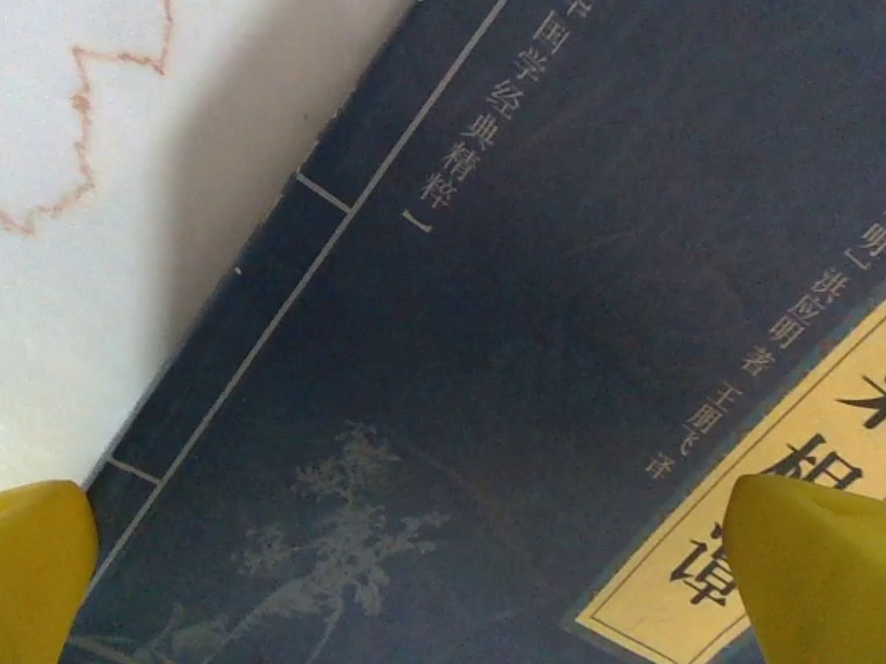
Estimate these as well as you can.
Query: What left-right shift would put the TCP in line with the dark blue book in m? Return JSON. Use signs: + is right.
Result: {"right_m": 0.026}
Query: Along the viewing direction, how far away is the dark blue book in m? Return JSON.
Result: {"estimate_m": 0.094}
